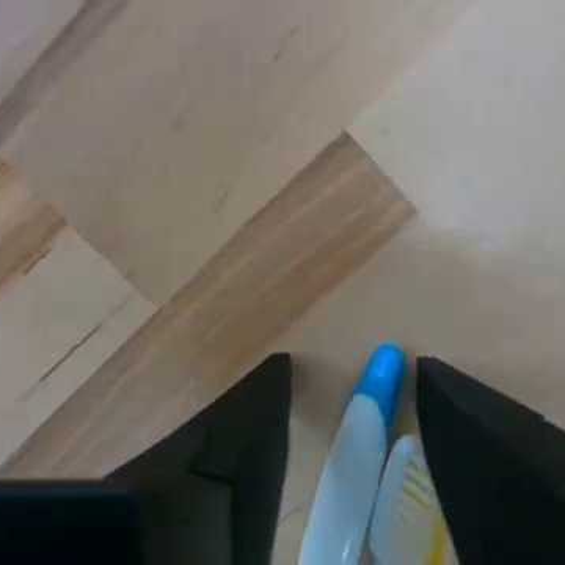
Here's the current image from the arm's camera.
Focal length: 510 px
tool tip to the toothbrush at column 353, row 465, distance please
Looks like 2.1 centimetres.
